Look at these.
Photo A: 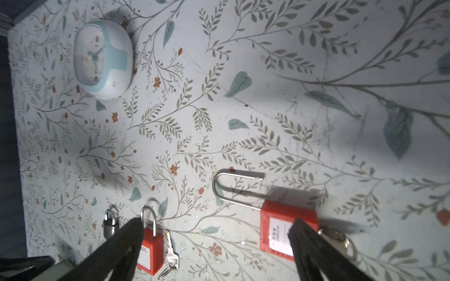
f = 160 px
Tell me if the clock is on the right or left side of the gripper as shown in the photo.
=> Left
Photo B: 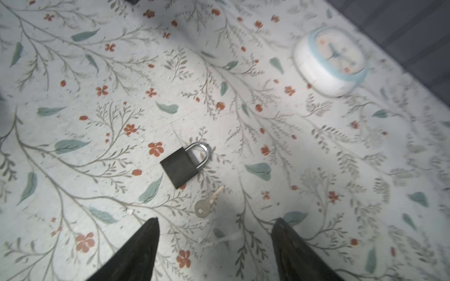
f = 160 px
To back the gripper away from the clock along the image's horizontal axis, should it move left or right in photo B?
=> Left
